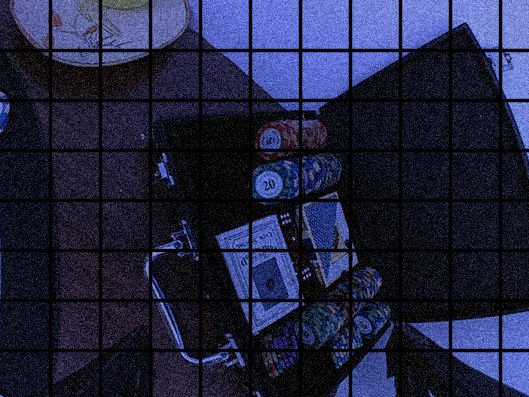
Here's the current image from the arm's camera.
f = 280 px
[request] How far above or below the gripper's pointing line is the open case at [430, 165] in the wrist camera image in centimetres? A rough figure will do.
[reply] Up 1cm.
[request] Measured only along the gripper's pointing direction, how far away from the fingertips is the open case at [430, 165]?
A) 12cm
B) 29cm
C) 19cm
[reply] C)
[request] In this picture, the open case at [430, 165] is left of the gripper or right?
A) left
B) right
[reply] B)
